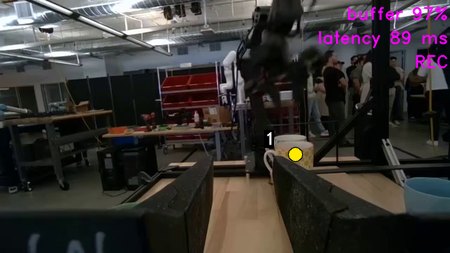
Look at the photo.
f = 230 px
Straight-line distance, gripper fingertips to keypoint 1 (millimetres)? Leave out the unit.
428

